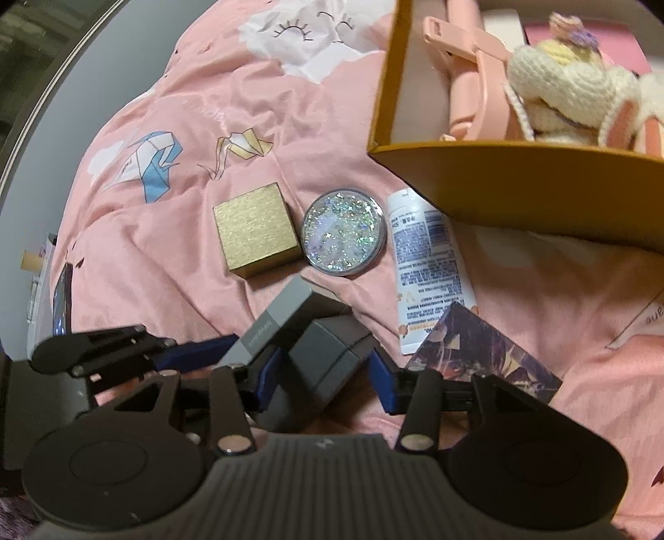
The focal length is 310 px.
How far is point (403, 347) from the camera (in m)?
0.202
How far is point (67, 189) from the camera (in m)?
0.943
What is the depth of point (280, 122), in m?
0.299
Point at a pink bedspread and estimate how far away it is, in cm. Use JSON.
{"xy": [291, 72], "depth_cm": 31.2}
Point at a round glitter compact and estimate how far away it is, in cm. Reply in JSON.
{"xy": [344, 229], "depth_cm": 24.1}
